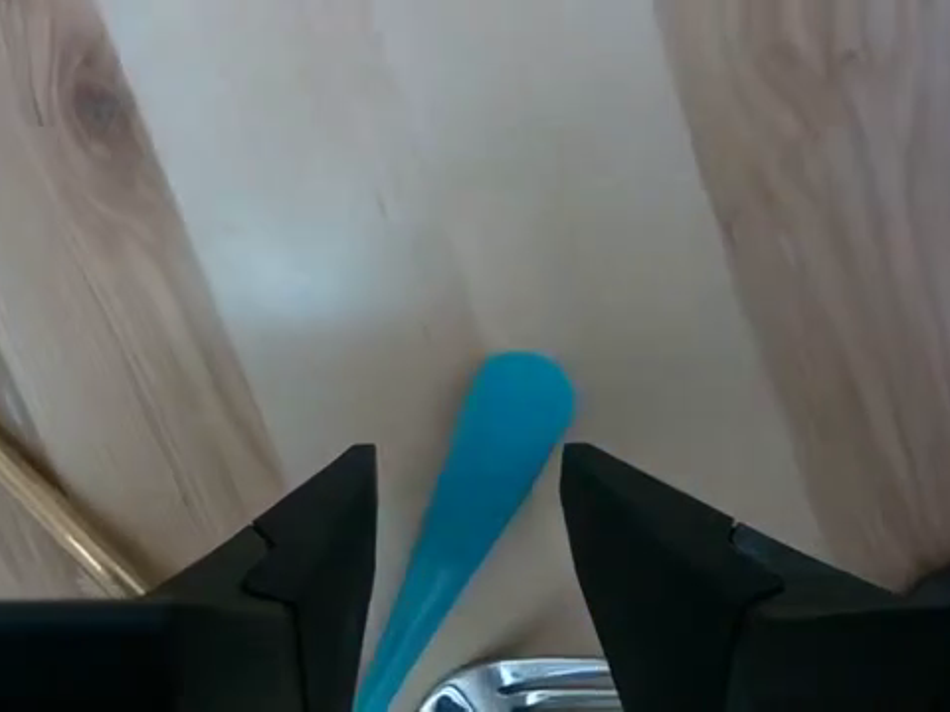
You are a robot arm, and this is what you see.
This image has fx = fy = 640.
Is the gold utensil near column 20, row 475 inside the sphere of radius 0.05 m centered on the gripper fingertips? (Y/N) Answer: N
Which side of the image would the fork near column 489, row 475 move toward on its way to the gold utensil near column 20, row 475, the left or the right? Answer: Left
